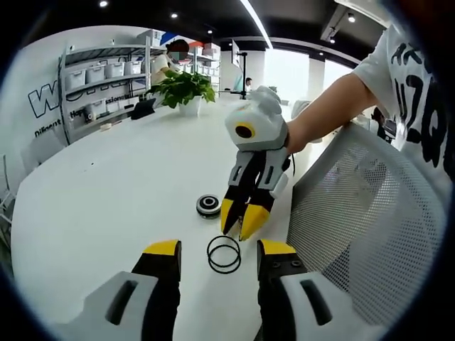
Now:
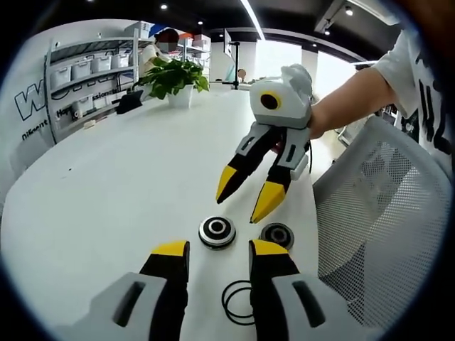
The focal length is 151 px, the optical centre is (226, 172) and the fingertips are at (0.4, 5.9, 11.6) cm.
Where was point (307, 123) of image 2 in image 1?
[284, 141]
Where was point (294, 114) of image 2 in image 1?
[268, 137]
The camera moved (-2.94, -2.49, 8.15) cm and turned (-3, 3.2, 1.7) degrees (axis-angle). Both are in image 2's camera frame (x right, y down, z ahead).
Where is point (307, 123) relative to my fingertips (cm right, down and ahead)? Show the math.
In image 1: (284, 141)
Lens distortion: too large to triangulate
Depth by eye: about 18.1 cm
Right of the camera: about 11.4 cm
Down from the camera: about -6.9 cm
From the fingertips = (right, down, depth) - fingertips = (11.4, -6.9, 18.1) - (0.4, 5.9, 11.6) = (11.0, -12.8, 6.5) cm
Between the fingers? no
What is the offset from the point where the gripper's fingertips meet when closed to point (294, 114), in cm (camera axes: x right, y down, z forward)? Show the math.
In image 1: (268, 137)
Lens distortion: too large to triangulate
Depth by eye: about 16.0 cm
Right of the camera: about 8.3 cm
Down from the camera: about -7.1 cm
From the fingertips = (right, down, depth) - fingertips = (8.3, -7.1, 16.0) - (0.4, 5.9, 11.6) = (7.9, -13.0, 4.4) cm
Between the fingers? no
